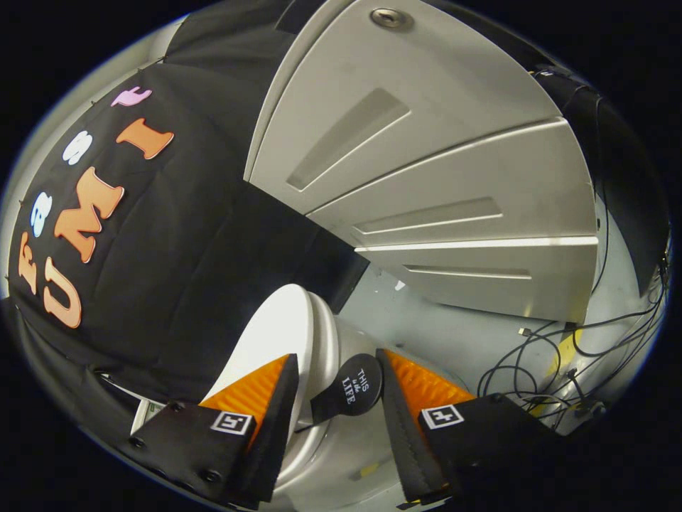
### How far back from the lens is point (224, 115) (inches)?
It's about 27.7 inches away.

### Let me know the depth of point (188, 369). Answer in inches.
It's 32.3 inches away.

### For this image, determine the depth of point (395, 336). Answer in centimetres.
It's 64.3 centimetres away.

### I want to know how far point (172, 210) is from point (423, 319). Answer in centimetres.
They're about 95.4 centimetres apart.

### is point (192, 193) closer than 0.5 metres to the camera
no

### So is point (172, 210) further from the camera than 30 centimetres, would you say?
yes

